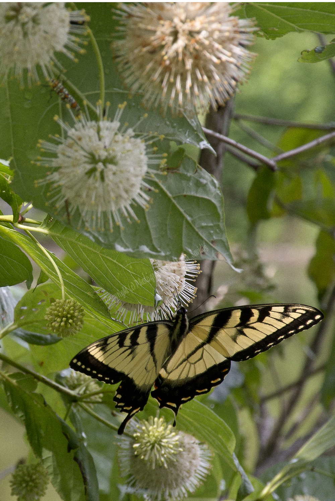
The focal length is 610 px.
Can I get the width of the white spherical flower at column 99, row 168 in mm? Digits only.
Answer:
34
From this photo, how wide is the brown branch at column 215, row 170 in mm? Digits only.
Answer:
13
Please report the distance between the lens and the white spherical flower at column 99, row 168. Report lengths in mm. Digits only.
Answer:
157
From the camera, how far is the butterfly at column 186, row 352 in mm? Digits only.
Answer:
240
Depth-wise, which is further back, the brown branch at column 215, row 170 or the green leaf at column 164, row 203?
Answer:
brown branch
